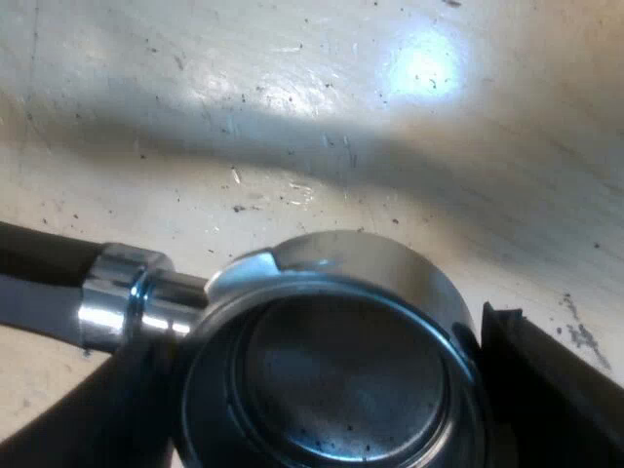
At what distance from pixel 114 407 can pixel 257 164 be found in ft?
0.480

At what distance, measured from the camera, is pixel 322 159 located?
213 mm

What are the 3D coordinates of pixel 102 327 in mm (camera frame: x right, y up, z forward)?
(-50, -19, 137)

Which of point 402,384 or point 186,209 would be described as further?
point 186,209

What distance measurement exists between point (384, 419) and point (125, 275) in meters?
0.067

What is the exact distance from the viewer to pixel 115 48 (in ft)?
0.722

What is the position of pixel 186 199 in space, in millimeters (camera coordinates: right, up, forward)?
(-53, 18, 234)

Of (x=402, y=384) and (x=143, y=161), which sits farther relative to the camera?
(x=143, y=161)

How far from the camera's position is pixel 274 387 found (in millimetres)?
134

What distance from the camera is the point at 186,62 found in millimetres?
214

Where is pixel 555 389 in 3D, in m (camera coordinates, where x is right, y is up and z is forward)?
(0.034, -0.021, 0.086)

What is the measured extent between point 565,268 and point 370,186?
0.071 meters

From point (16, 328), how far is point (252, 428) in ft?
0.208

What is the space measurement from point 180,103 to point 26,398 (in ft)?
0.580

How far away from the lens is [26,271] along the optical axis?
0.140m

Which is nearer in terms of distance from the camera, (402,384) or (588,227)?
(402,384)

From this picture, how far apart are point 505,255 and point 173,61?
13.6cm

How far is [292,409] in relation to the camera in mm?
135

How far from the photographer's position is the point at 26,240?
0.147m

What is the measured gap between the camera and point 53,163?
245 mm

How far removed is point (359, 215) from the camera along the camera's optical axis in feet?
0.708
